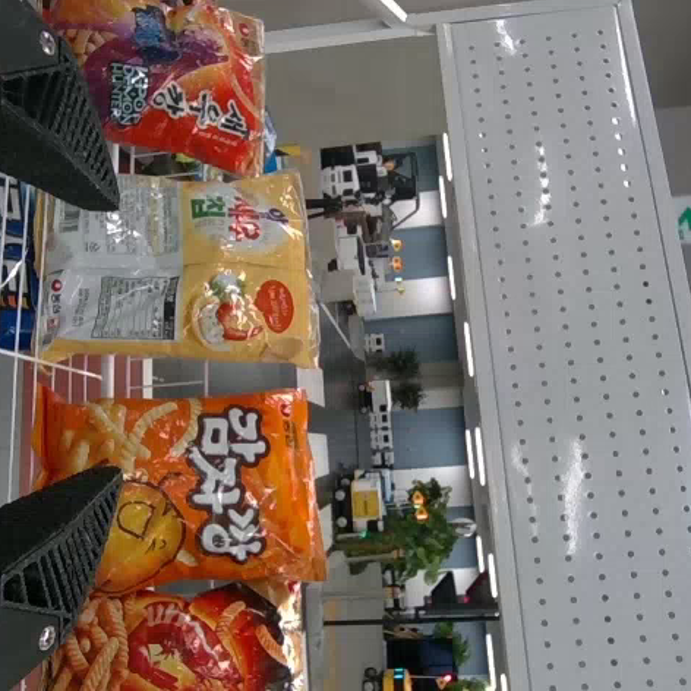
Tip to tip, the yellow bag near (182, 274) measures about 0.213 metres.
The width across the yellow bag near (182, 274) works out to 0.150 metres.
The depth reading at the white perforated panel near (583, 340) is 0.497 metres.
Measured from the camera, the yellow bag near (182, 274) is 0.470 metres away.
